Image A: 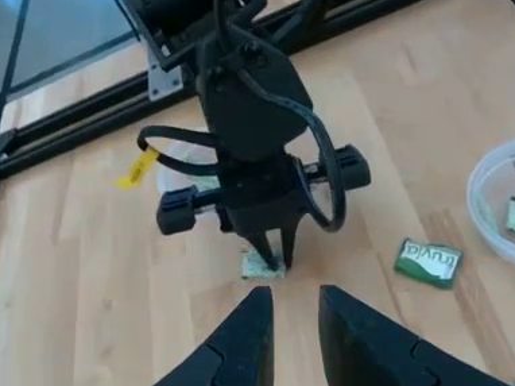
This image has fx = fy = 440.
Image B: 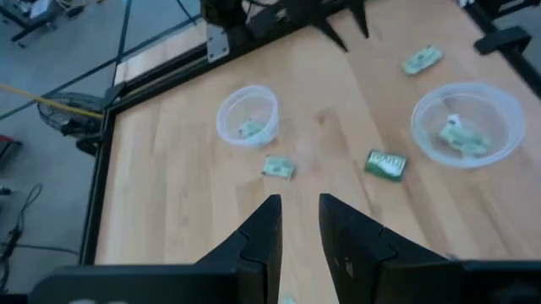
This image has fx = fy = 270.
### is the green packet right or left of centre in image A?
right

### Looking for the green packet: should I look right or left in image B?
right

